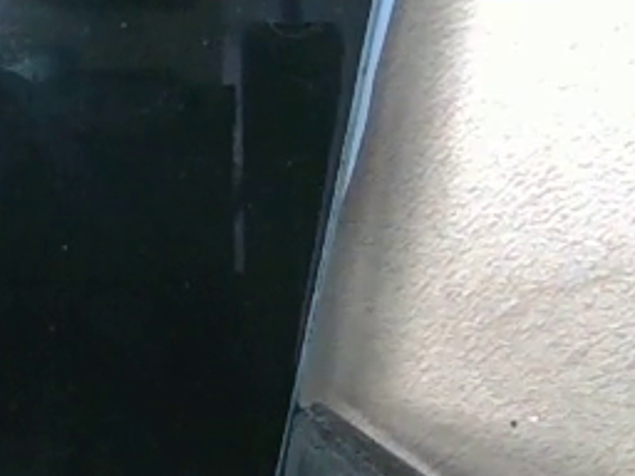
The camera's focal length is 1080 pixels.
1. What's the z-distance of the point at (554, 219) from the camera? Answer in metres.
~0.142 m
2. Compute the depth of the point at (355, 135) in camera coordinates. Answer in metres.
~0.138 m
3. At what distance from the camera does the point at (559, 92) appear? Answer in metres.
~0.139 m
4. Is the point at (102, 316) nearer than 0.3 m to the camera or not? Answer yes or no.
Yes
5. What's the depth of the point at (159, 149) in this frame? Answer in metres.
~0.133 m
6. How far from the point at (594, 373) is the point at (559, 92)? Answer in metres.
~0.035 m
